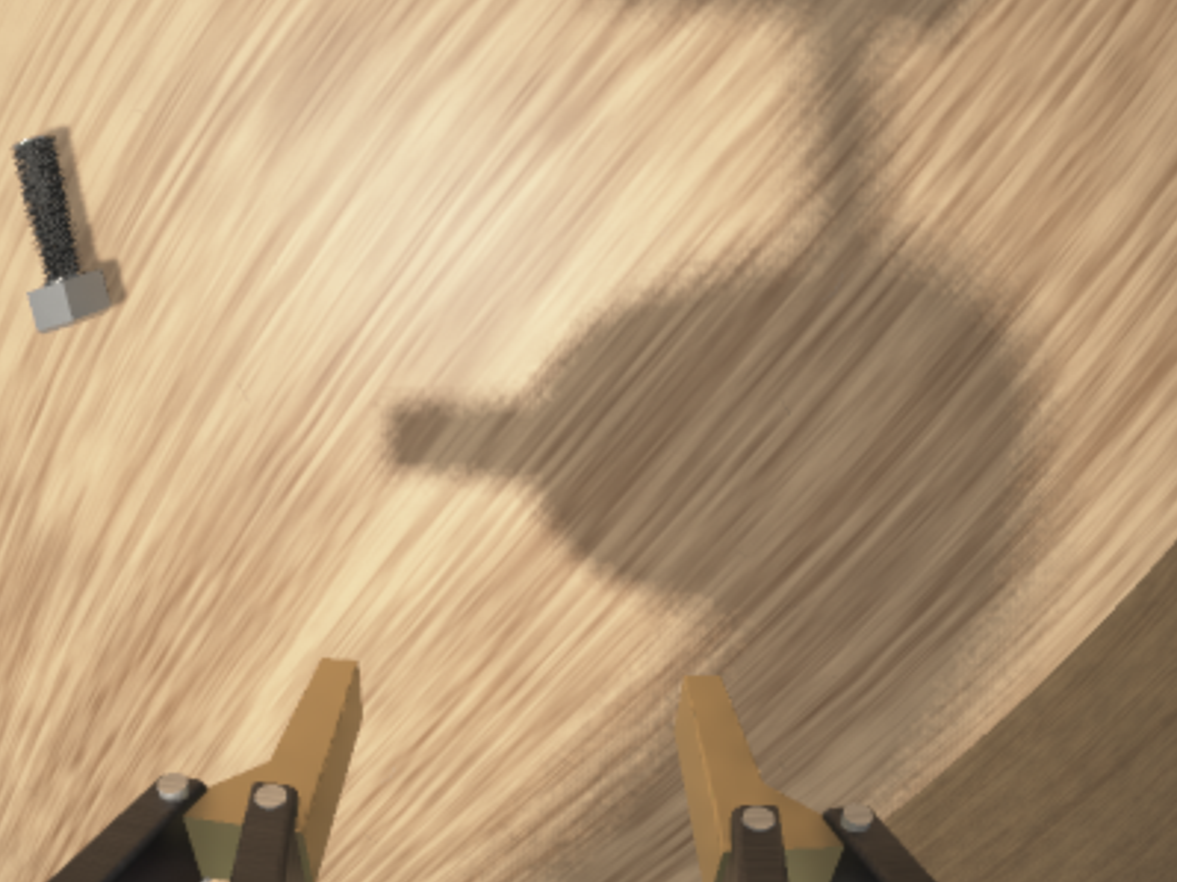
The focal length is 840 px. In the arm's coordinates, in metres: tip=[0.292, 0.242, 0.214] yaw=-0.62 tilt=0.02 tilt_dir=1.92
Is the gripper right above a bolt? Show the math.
Bolt: at (48, 213)
Spot straight below the gripper: (537, 453)
Error right in the image ≈ -0.152 m
Error up in the image ≈ 0.080 m
Image right, in the arm's axes = (cos(yaw), sin(yaw)) = (cos(-0.62), sin(-0.62)) = (0.814, -0.581)
Image up, in the arm's axes = (-sin(yaw), cos(yaw)) = (0.581, 0.814)
Move = error right × image right + error up × image up = -0.152 × (0.814, -0.581) + 0.080 × (0.581, 0.814) = (-0.077, 0.153) m
Goal = tip + move = (0.292, 0.242) + (-0.077, 0.153) = (0.215, 0.395) m
Length of the move = √((-0.077)² + 0.153²) = 0.171 m
Lined up (within 0.02 m)? 0.171 ≥ 0.02, so no
